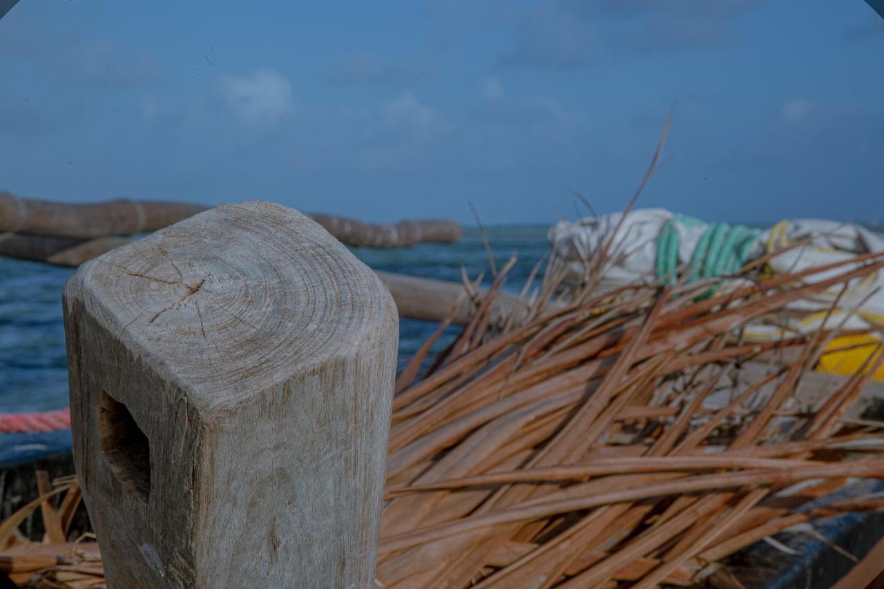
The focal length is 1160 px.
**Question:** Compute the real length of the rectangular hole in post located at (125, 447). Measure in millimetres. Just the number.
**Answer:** 58

